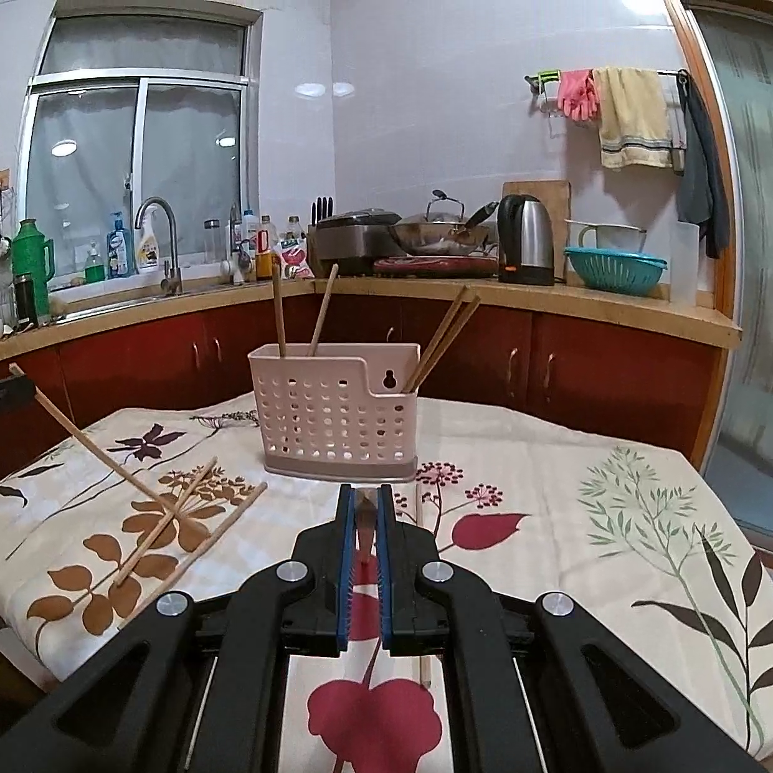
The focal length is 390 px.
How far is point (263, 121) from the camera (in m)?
1.392
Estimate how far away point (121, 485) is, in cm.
41.6
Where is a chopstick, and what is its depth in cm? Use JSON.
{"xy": [204, 471], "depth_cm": 45.2}
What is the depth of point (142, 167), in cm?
123.5
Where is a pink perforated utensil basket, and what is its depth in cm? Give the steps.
Position in the image: (332, 420)
Edges: (258, 412), (416, 412)
Size in the image = 416 - 258 = 158 px
Physical size ≈ 18.0 cm
Depth = focal length · physical size / size in the image = 390 · 18.0 / 158 = 44.4 cm
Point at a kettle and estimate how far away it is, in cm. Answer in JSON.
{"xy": [522, 223], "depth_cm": 78.3}
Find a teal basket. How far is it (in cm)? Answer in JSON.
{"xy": [630, 274], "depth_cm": 73.9}
